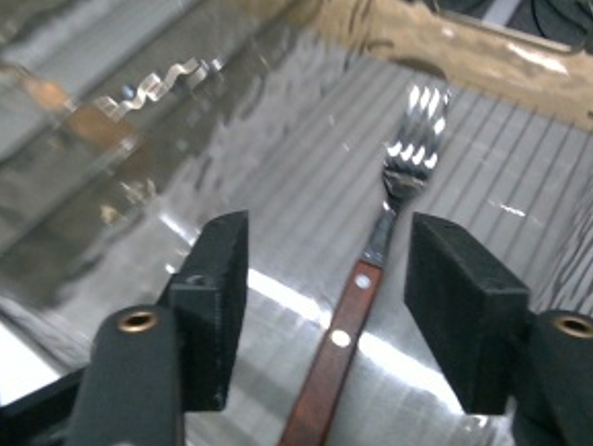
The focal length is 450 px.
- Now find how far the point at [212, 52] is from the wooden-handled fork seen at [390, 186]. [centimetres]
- ~11.3 centimetres
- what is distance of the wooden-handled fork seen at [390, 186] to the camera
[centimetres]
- ~22.8 centimetres
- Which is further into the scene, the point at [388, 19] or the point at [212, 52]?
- the point at [388, 19]
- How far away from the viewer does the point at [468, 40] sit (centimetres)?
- ~25.8 centimetres
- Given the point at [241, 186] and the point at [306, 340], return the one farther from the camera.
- the point at [241, 186]
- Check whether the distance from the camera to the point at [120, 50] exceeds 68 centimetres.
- no
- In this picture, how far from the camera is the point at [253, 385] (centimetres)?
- ~18.5 centimetres
